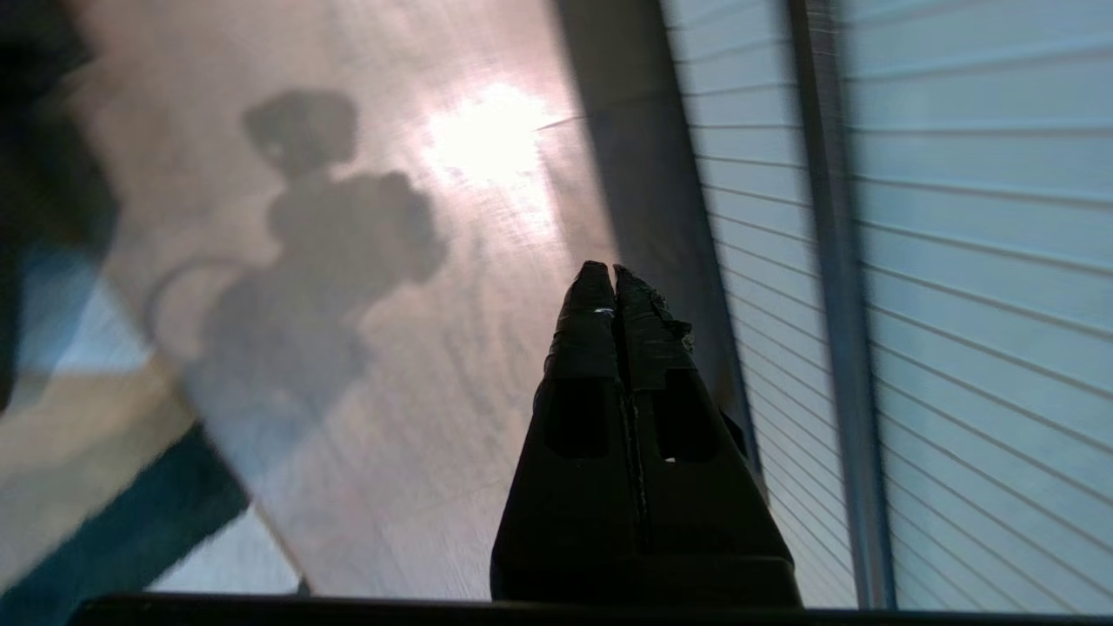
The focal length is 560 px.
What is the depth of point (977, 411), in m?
0.23
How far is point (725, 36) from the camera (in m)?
0.30
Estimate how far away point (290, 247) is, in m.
0.46
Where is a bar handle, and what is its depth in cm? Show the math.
Position in the image: (831, 261)
Endpoints: (823, 306), (867, 300)
Size in pixels = √((867 − 823)² + (306 − 300)²) = 44 px
True size ≈ 2.1 cm
Depth = focal length × true size / size in pixels = 560 × 2.1 / 44 = 26.7 cm
